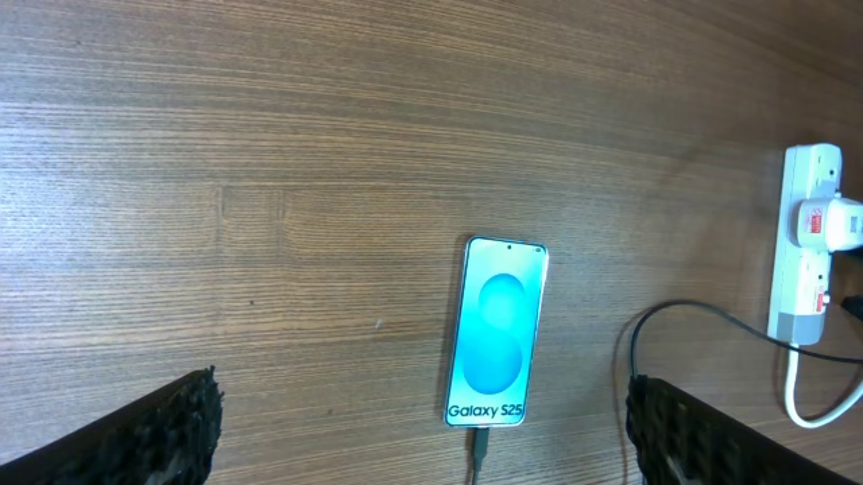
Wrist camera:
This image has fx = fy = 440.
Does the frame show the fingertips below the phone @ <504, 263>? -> Yes.
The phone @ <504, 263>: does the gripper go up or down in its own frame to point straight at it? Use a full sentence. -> To aim directly at the phone @ <504, 263>, the end effector must shift, in its own frame, down.
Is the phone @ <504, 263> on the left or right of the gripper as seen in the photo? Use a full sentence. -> Horizontally, the phone @ <504, 263> is offset from the gripper to the right.
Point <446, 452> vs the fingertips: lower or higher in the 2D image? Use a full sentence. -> In the 2D image, point <446, 452> appears lower than the fingertips.
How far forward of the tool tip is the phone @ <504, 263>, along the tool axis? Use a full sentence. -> The along-axis distance from the fingertips to the phone @ <504, 263> works out to 22.4 cm.
